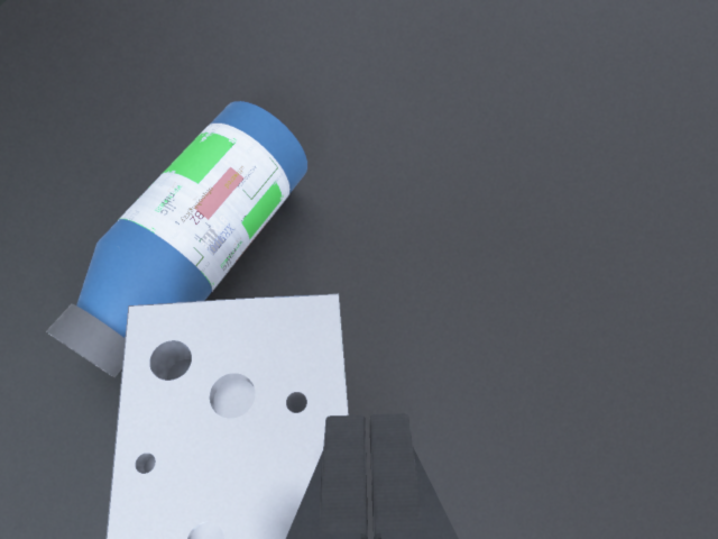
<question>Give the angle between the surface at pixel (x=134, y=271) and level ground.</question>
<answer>27 deg</answer>
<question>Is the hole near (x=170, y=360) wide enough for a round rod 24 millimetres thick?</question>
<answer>Nope</answer>
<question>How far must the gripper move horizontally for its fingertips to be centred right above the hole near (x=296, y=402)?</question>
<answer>21 millimetres</answer>
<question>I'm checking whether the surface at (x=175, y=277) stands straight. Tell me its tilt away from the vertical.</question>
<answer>43 deg</answer>
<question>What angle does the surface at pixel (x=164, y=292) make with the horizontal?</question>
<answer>53 deg</answer>
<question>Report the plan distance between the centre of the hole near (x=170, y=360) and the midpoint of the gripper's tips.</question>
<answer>59 millimetres</answer>
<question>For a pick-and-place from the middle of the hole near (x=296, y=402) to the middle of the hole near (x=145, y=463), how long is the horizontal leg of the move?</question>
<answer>43 millimetres</answer>
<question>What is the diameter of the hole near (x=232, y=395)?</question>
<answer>13 millimetres</answer>
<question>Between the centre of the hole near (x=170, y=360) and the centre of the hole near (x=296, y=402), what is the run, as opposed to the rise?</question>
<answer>39 millimetres</answer>
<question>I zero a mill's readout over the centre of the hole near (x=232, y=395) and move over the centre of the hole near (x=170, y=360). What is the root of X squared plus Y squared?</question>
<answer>21 millimetres</answer>
